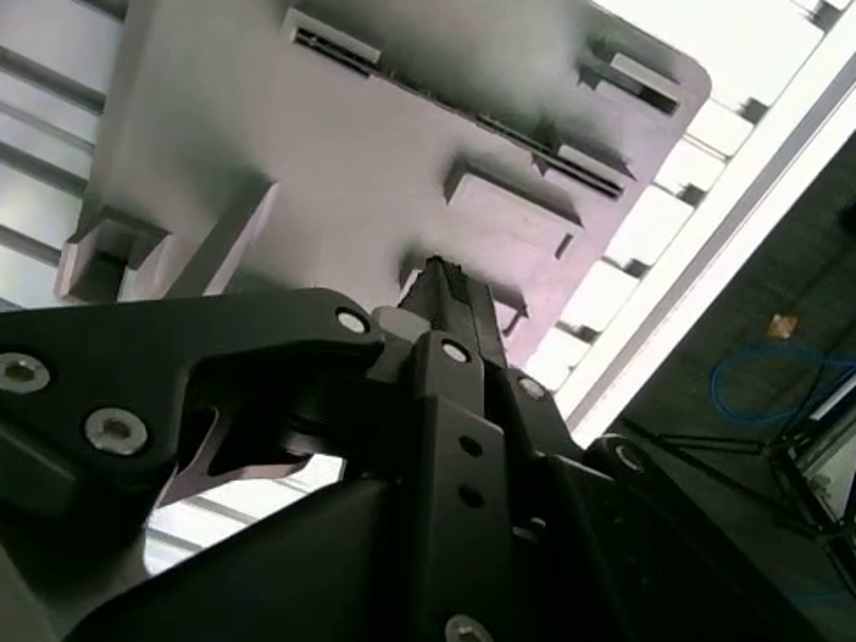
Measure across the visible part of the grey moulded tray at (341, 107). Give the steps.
Physical span ≈ 22.6 cm
Edges: (112, 93), (657, 171)
Apparent span = √((657 − 112)² + (171 − 93)²) = 551 px
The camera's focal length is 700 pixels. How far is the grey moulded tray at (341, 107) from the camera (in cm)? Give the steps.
Distance = focal length × physical span / apparent span = 700 × 22.6 / 551 = 28.7 cm
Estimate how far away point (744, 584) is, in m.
0.100
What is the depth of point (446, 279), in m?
0.160
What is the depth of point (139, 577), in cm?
7.5
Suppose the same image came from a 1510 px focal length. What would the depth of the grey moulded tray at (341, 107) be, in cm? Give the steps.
Distance = focal length × physical span / apparent span = 1510 × 22.6 / 551 = 61.9 cm
